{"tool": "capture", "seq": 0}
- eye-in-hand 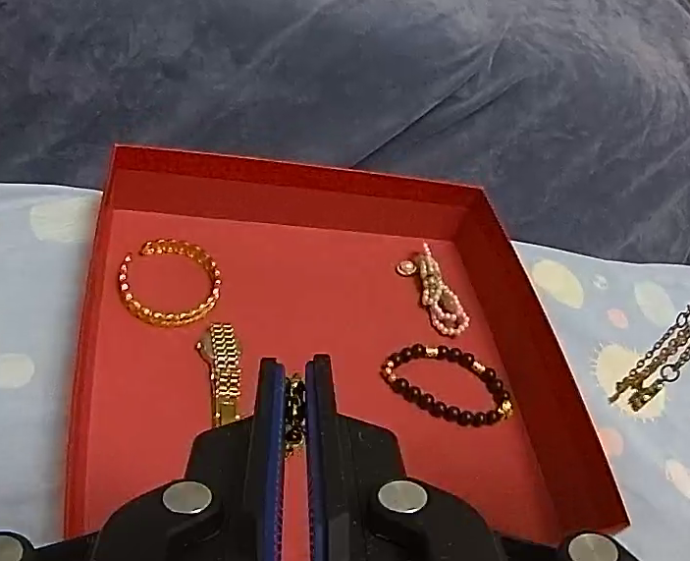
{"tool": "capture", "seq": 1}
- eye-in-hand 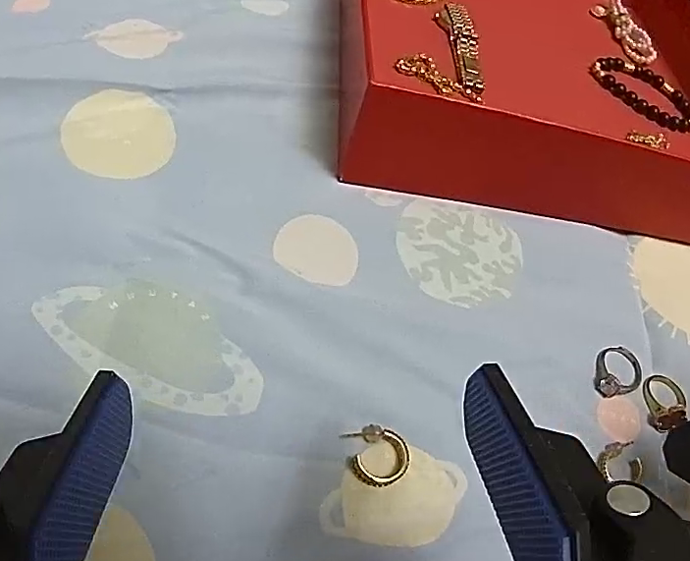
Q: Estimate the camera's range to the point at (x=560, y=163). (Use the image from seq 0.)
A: 911 mm
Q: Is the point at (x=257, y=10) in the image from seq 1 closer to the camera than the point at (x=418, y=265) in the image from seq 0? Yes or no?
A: yes
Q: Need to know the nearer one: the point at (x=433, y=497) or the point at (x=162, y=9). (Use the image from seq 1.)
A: the point at (x=433, y=497)
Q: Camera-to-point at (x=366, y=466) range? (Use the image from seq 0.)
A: 94 mm
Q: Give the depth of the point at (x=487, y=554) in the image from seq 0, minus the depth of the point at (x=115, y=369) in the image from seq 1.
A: -99 mm
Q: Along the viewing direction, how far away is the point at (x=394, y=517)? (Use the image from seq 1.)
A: 168 mm
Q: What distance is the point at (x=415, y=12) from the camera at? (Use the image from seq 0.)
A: 770 mm
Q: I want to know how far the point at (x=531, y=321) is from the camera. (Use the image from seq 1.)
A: 220 mm
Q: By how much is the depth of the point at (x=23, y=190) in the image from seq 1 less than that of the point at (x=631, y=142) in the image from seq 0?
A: 740 mm
